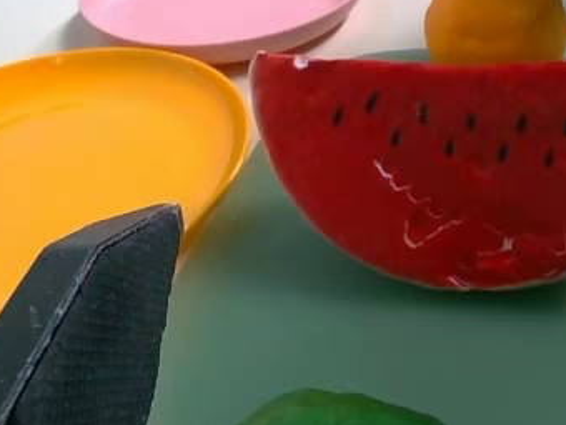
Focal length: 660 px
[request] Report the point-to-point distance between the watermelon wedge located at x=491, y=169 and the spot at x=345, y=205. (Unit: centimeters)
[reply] 4.9 centimeters
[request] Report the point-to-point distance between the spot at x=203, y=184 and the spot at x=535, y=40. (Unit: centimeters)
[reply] 16.8 centimeters
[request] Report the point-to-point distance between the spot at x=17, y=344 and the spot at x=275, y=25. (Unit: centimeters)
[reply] 38.9 centimeters
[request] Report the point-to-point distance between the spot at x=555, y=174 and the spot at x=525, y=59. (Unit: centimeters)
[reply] 12.2 centimeters
